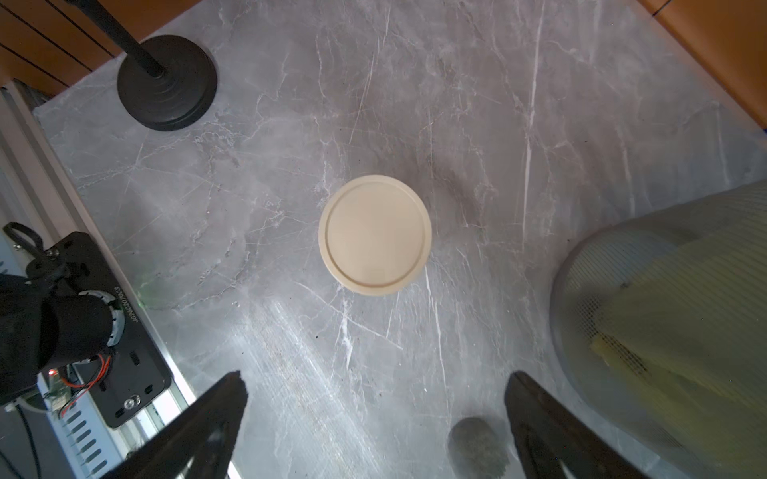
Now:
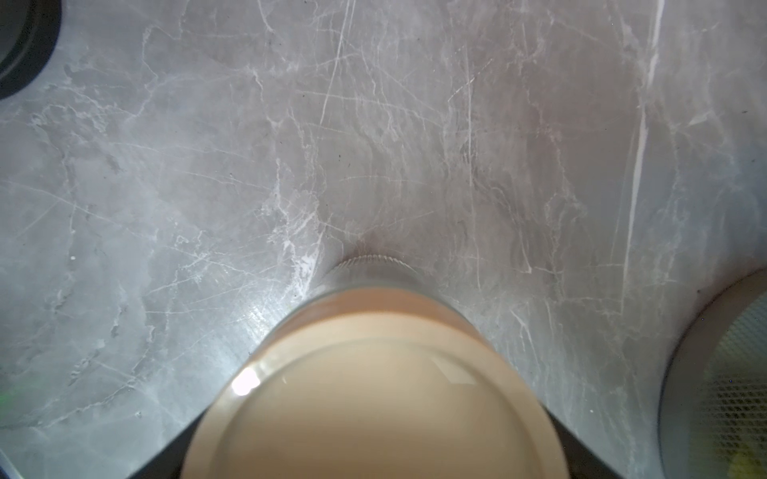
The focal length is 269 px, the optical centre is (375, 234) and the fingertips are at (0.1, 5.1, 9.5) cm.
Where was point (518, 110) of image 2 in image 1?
[458, 138]
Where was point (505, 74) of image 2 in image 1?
[450, 120]
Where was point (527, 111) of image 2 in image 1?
[463, 139]
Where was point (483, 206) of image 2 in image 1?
[439, 188]
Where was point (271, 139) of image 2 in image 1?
[322, 151]
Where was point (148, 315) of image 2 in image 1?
[246, 245]
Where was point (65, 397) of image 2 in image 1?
[194, 291]
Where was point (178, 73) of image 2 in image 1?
[274, 117]
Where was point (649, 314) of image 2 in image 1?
[540, 253]
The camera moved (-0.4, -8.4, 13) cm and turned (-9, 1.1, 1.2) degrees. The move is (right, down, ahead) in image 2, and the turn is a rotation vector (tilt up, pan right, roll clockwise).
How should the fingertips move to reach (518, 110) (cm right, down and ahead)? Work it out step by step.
Same point in image 1: (458, 138)
Lens distortion: small
With the camera's turn undone = (458, 138) rotated by (9, -1.1, -1.2) degrees = (456, 86)
Shift in x = 456 - 518 = -62 px
Pixels from centre = 456 - 375 = 81 px
Depth = (focal length × move right - pixels from centre × move ahead) / shift = (269 × (-0.4) - 81 × 13) / (-62) = (-107.6 - 1053) / (-62) = -1160.6 / (-62) = 18.7 cm
Right of the camera ≈ 10.0 cm
Down from the camera ≈ -8.0 cm
Offset = (right, down, depth) - fingertips = (10.0, -8.0, 18.7) - (0.1, 5.1, 9.5) = (9.9, -13.1, 9.2) cm
Is that point where the fingertips would close? no
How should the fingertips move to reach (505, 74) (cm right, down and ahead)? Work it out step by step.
Same point in image 1: (450, 120)
Lens distortion: small
With the camera's turn undone = (450, 120) rotated by (9, -1.1, -1.2) degrees = (448, 65)
Shift in x = 448 - 505 = -57 px
Pixels from centre = 448 - 375 = 73 px
Depth = (focal length × move right - pixels from centre × move ahead) / shift = (269 × (-0.4) - 73 × 13) / (-57) = (-107.6 - 949) / (-57) = -1056.6 / (-57) = 18.5 cm
Right of the camera ≈ 9.0 cm
Down from the camera ≈ -10.2 cm
Offset = (right, down, depth) - fingertips = (9.0, -10.2, 18.5) - (0.1, 5.1, 9.5) = (8.9, -15.3, 9.0) cm
Is that point where the fingertips would close? no
